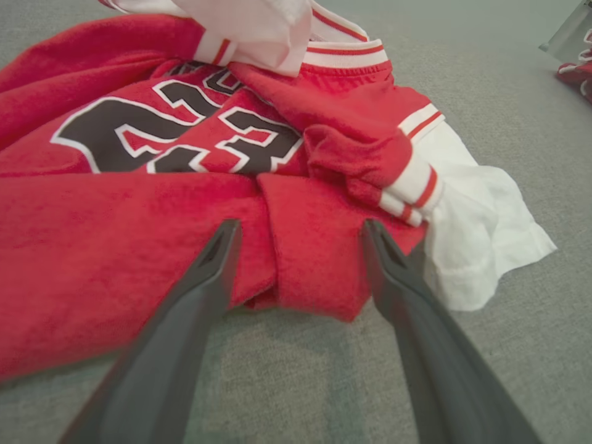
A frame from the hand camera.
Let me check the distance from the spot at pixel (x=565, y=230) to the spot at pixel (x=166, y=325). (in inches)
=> Straight line: 9 in.
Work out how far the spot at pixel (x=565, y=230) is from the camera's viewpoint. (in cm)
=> It's roughly 18 cm from the lens.
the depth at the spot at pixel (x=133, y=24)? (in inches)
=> About 6 in.
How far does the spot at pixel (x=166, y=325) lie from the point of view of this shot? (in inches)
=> 3 in from the camera.
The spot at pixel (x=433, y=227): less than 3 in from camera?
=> nope
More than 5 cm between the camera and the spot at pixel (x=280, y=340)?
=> yep
